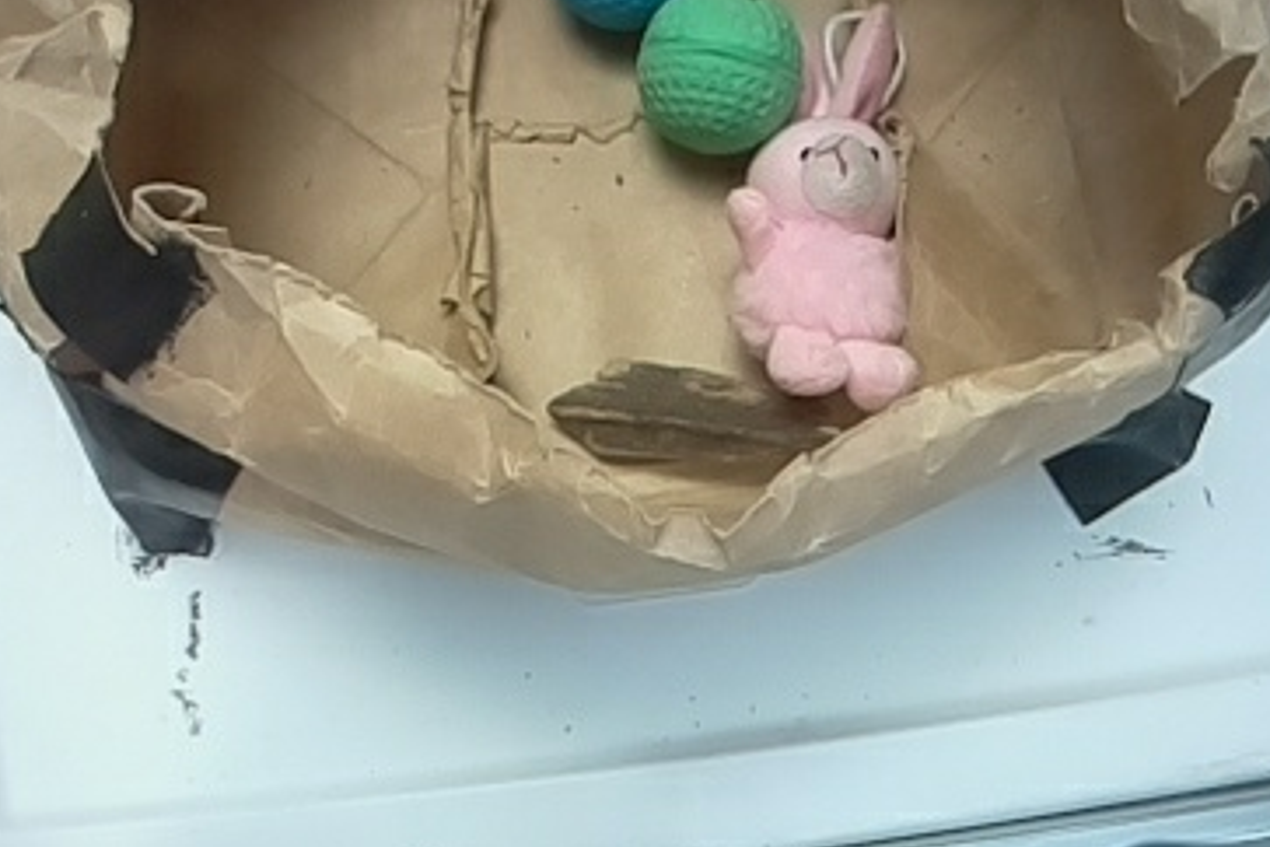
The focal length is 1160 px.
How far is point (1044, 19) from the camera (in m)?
0.298
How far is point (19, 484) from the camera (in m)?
0.298
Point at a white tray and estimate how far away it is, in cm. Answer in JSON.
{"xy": [680, 691], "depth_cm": 28.8}
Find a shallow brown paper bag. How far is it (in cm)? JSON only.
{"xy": [19, 8], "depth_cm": 20.4}
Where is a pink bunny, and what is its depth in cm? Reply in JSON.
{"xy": [820, 250], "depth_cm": 26.8}
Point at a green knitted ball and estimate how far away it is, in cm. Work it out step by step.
Location: (722, 64)
Edge pixels: (638, 68), (802, 68)
Apparent span = 802 - 638 = 164 px
True span ~ 3.9 cm
Distance from the camera = focal length * true span / apparent span = 1160 * 3.9 / 164 = 27.6 cm
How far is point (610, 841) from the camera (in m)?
0.285
